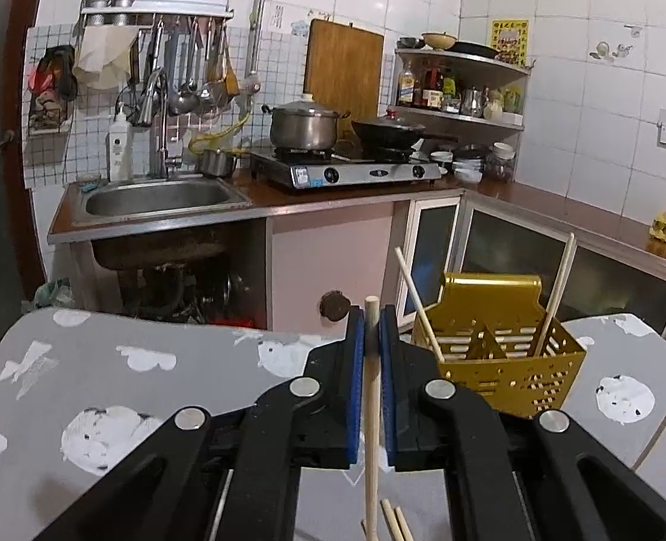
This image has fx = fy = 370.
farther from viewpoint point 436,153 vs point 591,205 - point 436,153
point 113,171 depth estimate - 1.14 meters
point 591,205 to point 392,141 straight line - 1.08 meters
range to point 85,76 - 0.88 meters
